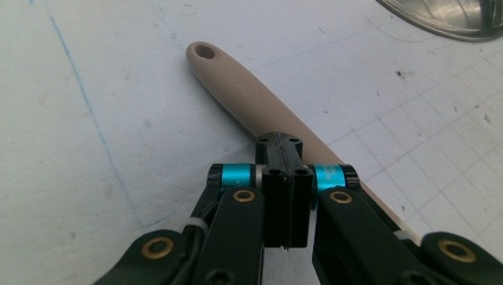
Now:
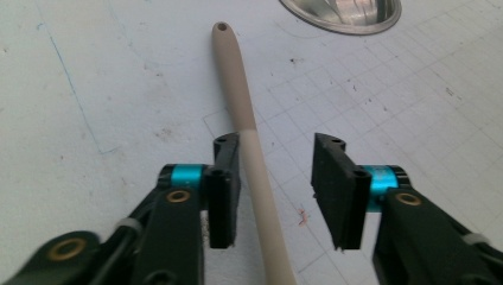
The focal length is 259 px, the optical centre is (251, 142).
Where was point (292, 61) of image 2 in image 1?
[399, 74]
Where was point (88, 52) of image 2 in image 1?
[110, 46]
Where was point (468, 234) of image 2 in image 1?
on the gripper
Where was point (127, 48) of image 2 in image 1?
[169, 41]
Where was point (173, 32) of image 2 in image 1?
[233, 22]
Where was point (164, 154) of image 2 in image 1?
hidden
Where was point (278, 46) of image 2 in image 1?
[376, 52]
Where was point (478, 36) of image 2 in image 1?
out of view
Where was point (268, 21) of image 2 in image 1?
[357, 16]
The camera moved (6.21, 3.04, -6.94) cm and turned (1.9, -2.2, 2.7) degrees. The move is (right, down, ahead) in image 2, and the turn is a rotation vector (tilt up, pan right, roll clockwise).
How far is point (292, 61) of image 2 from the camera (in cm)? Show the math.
Same point in image 1: (399, 74)
Lens distortion: small
With the camera's turn undone = (399, 74) rotated by (-1.9, 2.2, -2.7) degrees = (408, 74)
Disparity in x = 408 - 292 = 116 px
Pixels from centre = 408 - 251 = 157 px
Depth = (focal length * move right - pixels from centre * move ahead) / disparity = (259 * 6.21 - 157 * (-6.94)) / 116 = (1608.39 - (-1089.58)) / 116 = 2697.97 / 116 = 23.3 cm
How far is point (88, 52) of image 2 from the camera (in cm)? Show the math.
Same point in image 1: (110, 46)
Lens distortion: small
With the camera's turn undone = (110, 46) rotated by (-1.9, 2.2, -2.7) degrees = (120, 64)
Disparity in x = 120 - 88 = 32 px
Pixels from centre = 120 - 251 = -131 px
Depth = (focal length * move right - pixels from centre * move ahead) / disparity = (259 * 6.21 - (-131) * (-6.94)) / 32 = (1608.39 - 909.14) / 32 = 699.25 / 32 = 21.9 cm
